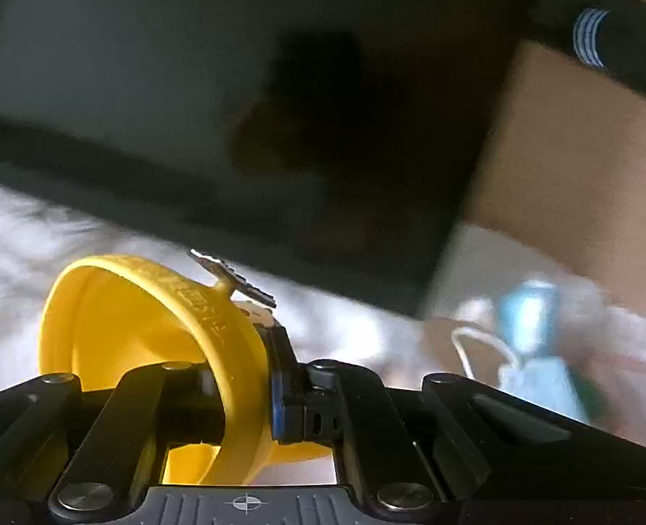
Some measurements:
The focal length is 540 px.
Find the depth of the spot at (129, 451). Approximately 7.0 cm
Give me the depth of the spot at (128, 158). Approximately 34.6 cm
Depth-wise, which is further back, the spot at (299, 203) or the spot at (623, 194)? The spot at (623, 194)
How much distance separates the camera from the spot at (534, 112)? Approximately 46.7 cm
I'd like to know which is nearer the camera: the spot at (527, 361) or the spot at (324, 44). The spot at (324, 44)
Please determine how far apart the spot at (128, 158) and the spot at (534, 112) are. Approximately 36.1 cm
